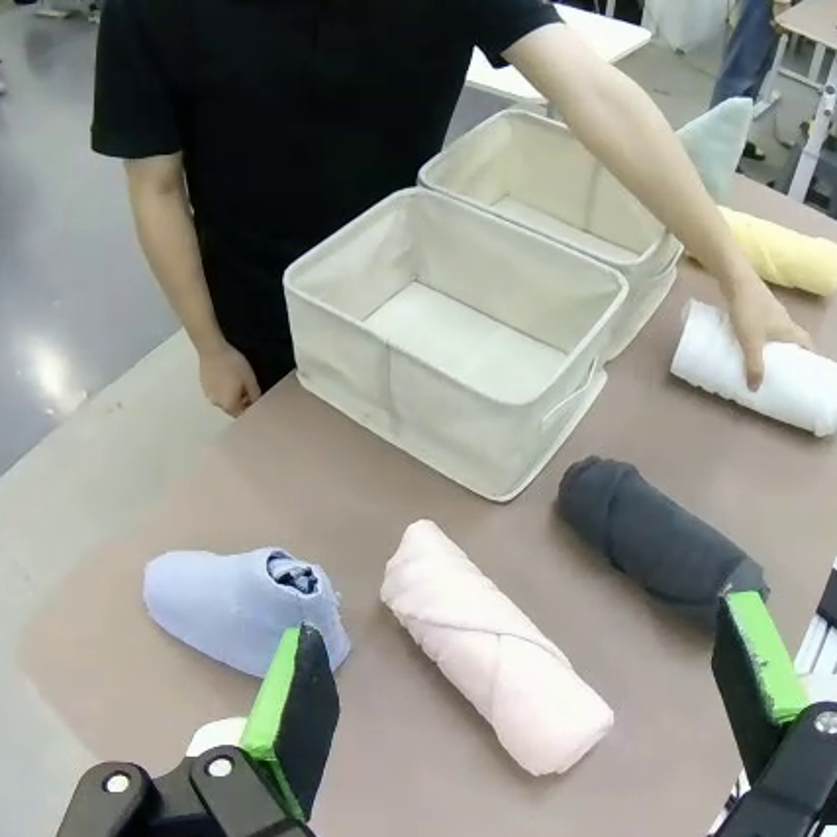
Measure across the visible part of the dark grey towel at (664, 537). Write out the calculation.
Physical span ≈ 7.3 cm
Edges: (633, 578), (684, 511)
Apparent span = √((684 - 633)² + (578 - 511)²) = 84 px
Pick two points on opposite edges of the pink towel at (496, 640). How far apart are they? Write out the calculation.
Physical span ≈ 7.5 cm
Edges: (451, 681), (524, 616)
Apparent span = √((524 - 451)² + (681 - 616)²) = 98 px
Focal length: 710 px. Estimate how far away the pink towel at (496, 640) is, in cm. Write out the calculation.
Depth = focal length · physical span / apparent span = 710 · 7.5 / 98 = 54.3 cm
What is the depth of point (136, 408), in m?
1.818
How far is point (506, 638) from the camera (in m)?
0.514
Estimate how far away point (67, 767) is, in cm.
122.1
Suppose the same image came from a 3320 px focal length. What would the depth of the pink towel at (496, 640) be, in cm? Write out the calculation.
Depth = focal length · physical span / apparent span = 3320 · 7.5 / 98 = 254.1 cm
